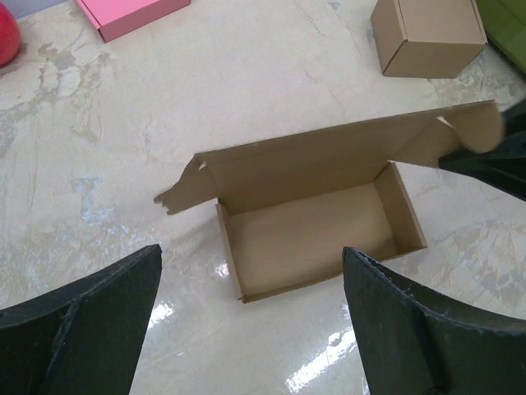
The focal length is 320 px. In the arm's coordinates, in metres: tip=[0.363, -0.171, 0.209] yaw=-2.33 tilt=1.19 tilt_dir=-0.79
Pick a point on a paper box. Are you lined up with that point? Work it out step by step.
Paper box: pixel (113, 16)
Spot straight below the gripper: (243, 286)
Error right in the picture ≈ -0.165 m
Error up in the picture ≈ 0.315 m
Picture right, in the arm's axes = (cos(yaw), sin(yaw)) = (cos(-2.33), sin(-2.33)) = (-0.688, -0.725)
Picture up, in the arm's axes = (-sin(yaw), cos(yaw)) = (0.725, -0.688)
Move = error right × picture right + error up × picture up = -0.165 × (-0.688, -0.725) + 0.315 × (0.725, -0.688) = (0.342, -0.097) m
New position = tip + move = (0.363, -0.171) + (0.342, -0.097) = (0.705, -0.268) m
Length of the move = √(0.342² + (-0.097)²) = 0.355 m
Lined up (within 0.02 m)? 0.355 ≥ 0.02, so no
